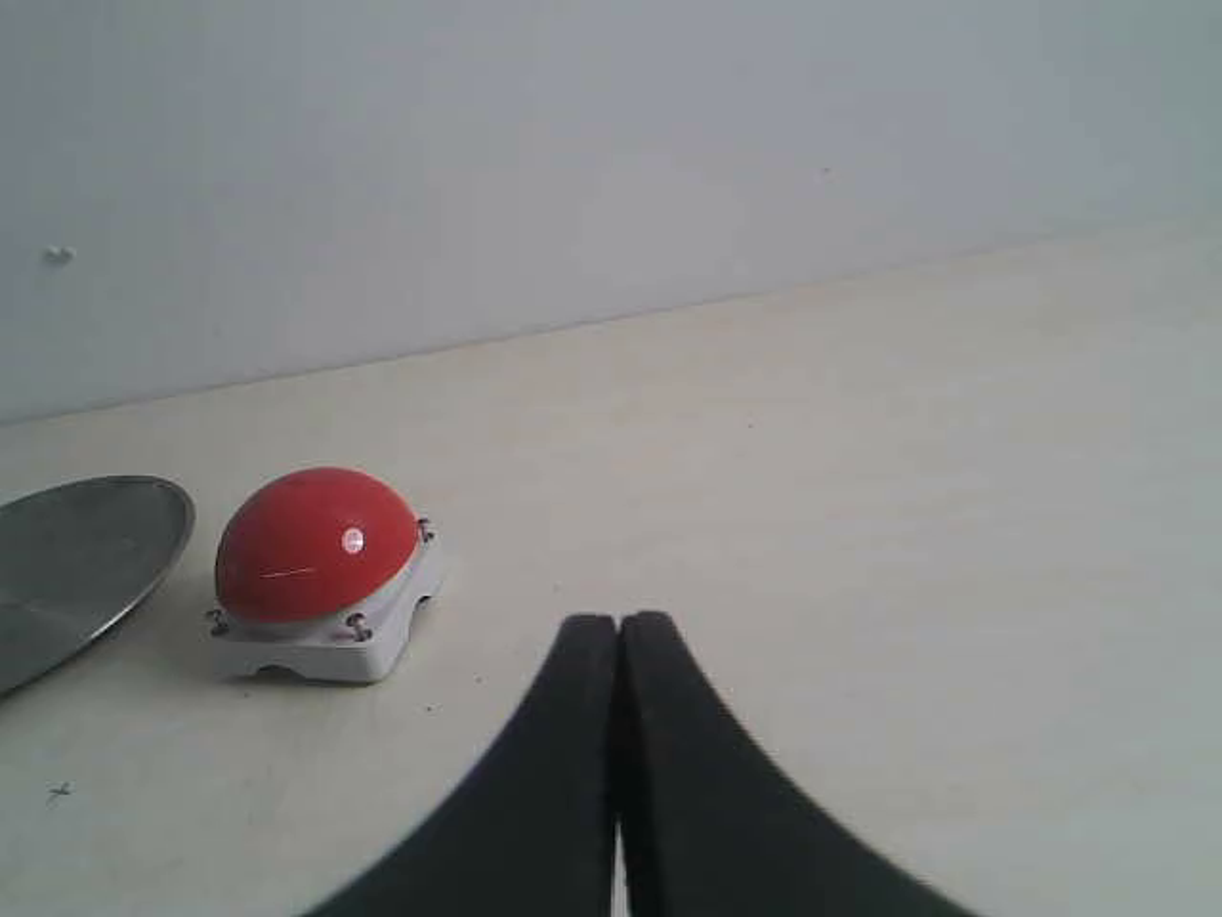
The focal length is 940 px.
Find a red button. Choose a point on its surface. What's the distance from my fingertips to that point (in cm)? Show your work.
Where the fingertips would meet: pixel (620, 687), depth: about 12.0 cm
Red button: pixel (319, 566), depth: about 40.3 cm
Ahead = object depth - fingertip depth = 40.3 - 12.0 = 28.3 cm
Right of the fingertips: about -12.4 cm
Down from the fingertips: about 2.8 cm
Total distance = sqrt(ahead^2 + right^2 + down^2) = sqrt(28.3^2 + (-12.4)^2 + 2.8^2) = 31.0 cm
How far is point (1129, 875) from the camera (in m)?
0.280
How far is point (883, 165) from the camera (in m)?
0.652
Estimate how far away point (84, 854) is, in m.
0.367
